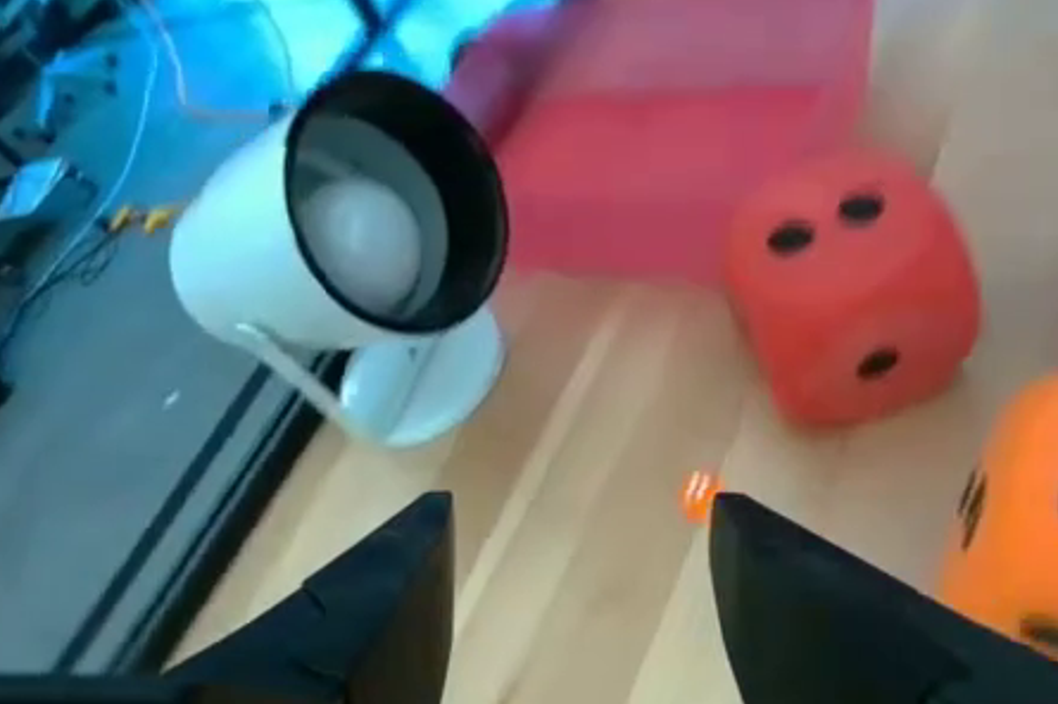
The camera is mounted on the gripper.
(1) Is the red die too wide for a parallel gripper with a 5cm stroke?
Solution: yes
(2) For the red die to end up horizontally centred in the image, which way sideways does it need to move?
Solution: left
